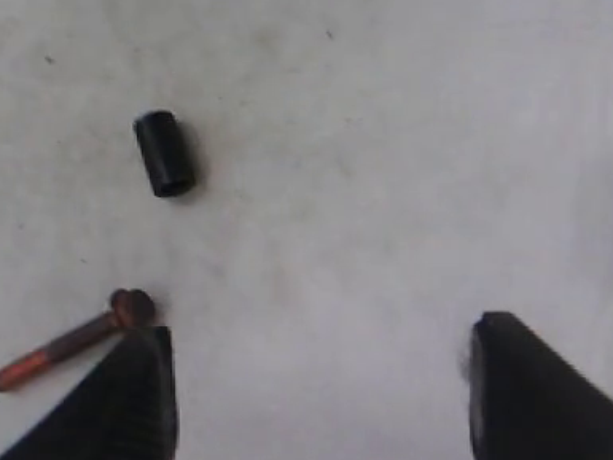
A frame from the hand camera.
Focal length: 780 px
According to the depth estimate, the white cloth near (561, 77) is 25 cm from the camera.
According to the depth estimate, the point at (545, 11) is 25 cm from the camera.
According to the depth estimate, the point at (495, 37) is 25 cm from the camera.
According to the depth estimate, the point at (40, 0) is 30 cm from the camera.
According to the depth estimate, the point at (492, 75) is 25 cm from the camera.
